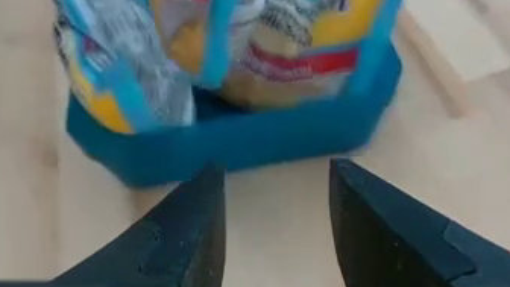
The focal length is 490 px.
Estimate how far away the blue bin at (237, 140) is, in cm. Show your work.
True span ≈ 17.9 cm
Edge pixels: (80, 146), (392, 95)
Span in pixels = √((392 - 80)² + (146 - 95)²) = 316 px
Depth = focal length · true span / span in pixels = 490 · 17.9 / 316 = 27.8 cm
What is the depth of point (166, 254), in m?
0.064
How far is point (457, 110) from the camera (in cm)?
32.0
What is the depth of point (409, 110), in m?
0.325
